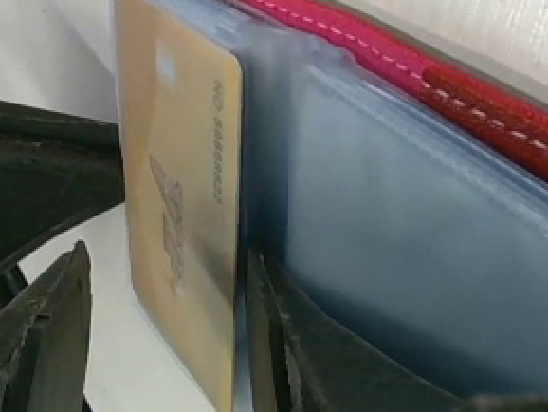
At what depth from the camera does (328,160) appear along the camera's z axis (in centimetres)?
11.7

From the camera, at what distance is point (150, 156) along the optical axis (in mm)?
161

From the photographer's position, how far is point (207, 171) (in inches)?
5.52

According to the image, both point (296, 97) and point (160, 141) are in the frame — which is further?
point (160, 141)

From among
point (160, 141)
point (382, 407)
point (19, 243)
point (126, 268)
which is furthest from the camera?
point (126, 268)

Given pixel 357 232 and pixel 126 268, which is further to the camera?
pixel 126 268

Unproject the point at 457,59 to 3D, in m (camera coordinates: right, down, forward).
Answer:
(0.024, -0.020, 0.102)

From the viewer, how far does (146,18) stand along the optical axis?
14.3 centimetres

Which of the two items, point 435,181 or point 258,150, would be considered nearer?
point 435,181

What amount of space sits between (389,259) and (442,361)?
0.016m

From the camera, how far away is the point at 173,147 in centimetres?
15.0

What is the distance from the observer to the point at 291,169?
127 mm

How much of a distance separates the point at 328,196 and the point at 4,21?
22.1cm

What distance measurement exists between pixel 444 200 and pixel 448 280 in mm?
11

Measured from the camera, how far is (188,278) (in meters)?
0.162

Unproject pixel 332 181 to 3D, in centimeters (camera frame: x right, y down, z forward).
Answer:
(0.9, -0.4, 11.8)

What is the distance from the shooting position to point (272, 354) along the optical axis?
10.4cm

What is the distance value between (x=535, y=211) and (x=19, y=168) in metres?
0.125

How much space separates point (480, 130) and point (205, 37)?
5.2cm

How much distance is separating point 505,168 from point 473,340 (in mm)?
24

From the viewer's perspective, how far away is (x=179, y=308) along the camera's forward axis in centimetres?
17.2

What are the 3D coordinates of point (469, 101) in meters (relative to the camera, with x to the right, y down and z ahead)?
(0.025, -0.013, 0.097)

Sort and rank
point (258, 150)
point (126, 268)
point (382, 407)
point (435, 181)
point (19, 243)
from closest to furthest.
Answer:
point (382, 407) < point (435, 181) < point (258, 150) < point (19, 243) < point (126, 268)
